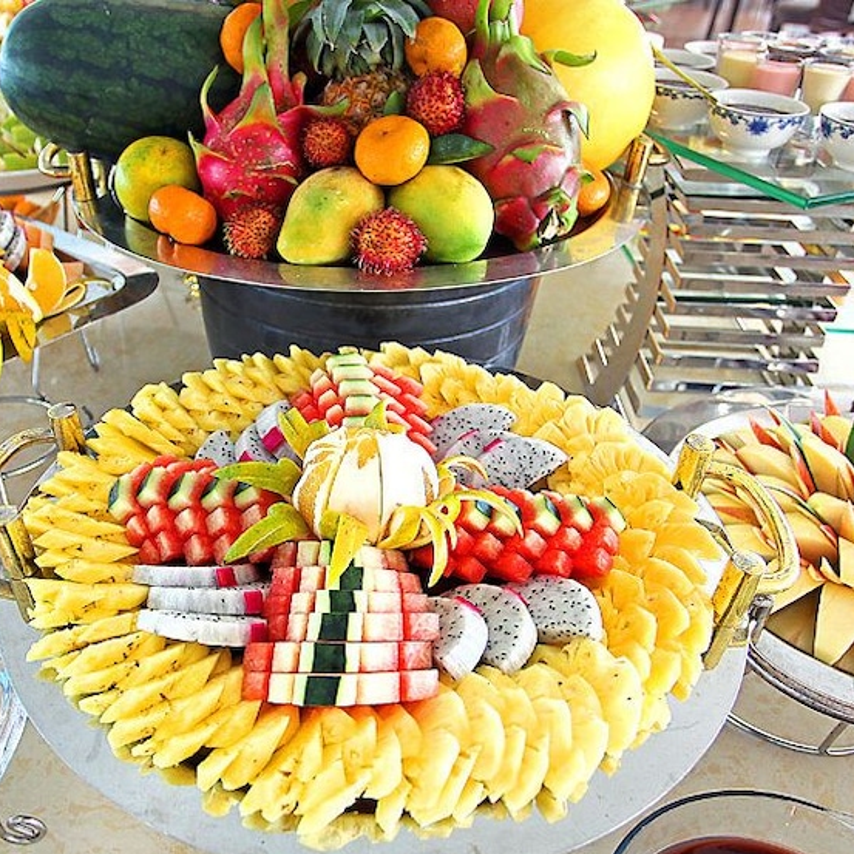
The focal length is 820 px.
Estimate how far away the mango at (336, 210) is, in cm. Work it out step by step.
Edge pixels: (354, 168), (290, 263)
Real size ≈ 13.1 cm
Size in pixels = √((354 - 290)² + (263 - 168)²) = 115 px
Depth = focal length × real size / size in pixels = 820 × 13.1 / 115 = 93.4 cm
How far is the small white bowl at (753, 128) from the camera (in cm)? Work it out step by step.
Edge pixels: (708, 116), (809, 116)
Real size ≈ 12.6 cm
Size in pixels = 809 - 708 = 101 px
Depth = focal length × real size / size in pixels = 820 × 12.6 / 101 = 102.3 cm
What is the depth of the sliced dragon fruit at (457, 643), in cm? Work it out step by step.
Edge pixels: (458, 598), (458, 679)
Real size ≈ 6.4 cm
Size in pixels = 679 - 598 = 81 px
Depth = focal length × real size / size in pixels = 820 × 6.4 / 81 = 64.8 cm
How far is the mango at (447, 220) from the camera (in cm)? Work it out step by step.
Edge pixels: (420, 172), (478, 258)
Real size ≈ 11.9 cm
Size in pixels = √((478 - 420)² + (258 - 172)²) = 104 px
Depth = focal length × real size / size in pixels = 820 × 11.9 / 104 = 93.8 cm
